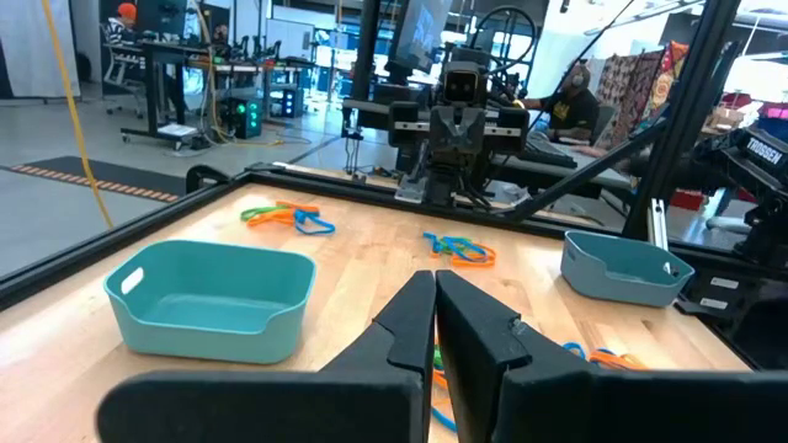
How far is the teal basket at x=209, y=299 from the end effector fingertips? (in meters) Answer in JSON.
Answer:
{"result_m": 0.341}
